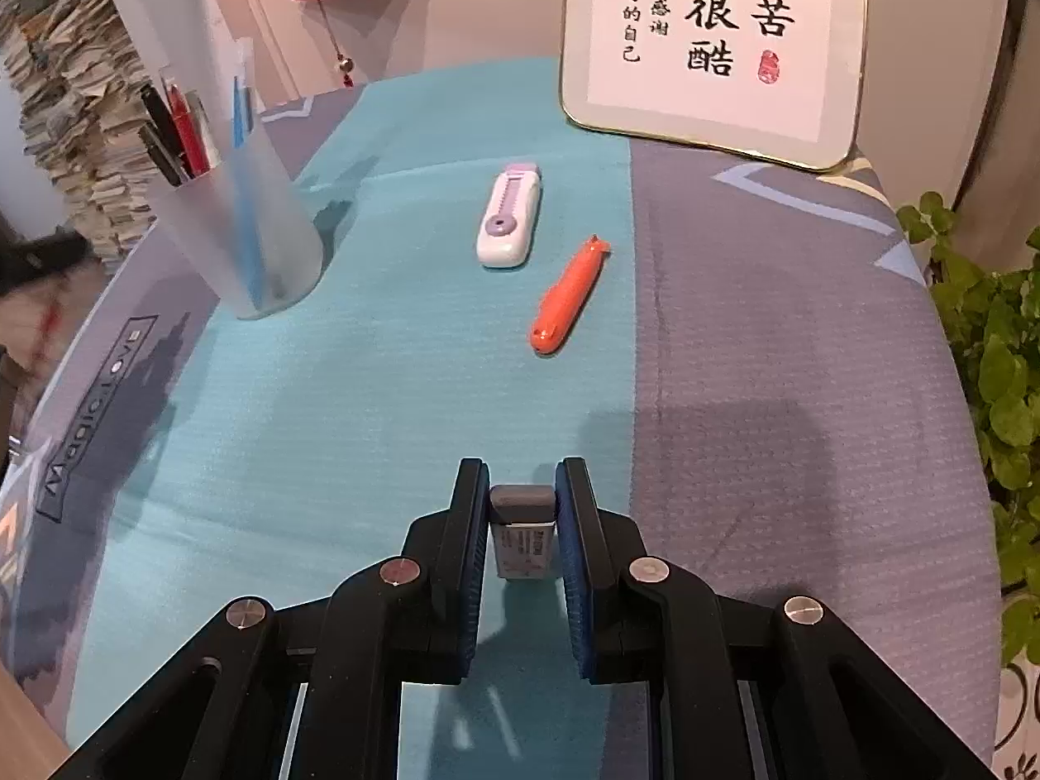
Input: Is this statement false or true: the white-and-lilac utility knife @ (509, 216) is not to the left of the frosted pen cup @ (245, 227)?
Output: True
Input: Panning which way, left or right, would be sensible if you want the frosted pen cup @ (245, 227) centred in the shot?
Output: Left
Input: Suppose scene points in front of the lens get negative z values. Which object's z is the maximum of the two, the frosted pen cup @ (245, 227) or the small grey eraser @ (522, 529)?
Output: The small grey eraser
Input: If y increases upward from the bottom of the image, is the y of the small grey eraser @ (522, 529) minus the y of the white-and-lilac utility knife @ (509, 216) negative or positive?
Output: Negative
